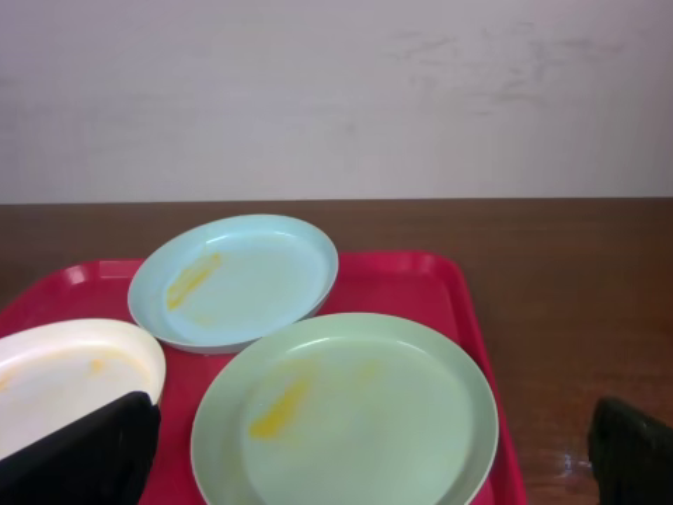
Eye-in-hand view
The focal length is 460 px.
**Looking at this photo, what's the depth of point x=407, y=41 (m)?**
0.528 meters

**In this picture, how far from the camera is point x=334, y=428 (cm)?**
29.8 centimeters

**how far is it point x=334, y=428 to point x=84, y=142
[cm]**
55.9 centimeters

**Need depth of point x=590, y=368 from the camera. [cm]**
32.8 centimeters

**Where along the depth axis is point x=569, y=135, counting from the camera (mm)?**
553 millimeters

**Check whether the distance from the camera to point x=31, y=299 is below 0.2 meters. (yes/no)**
no

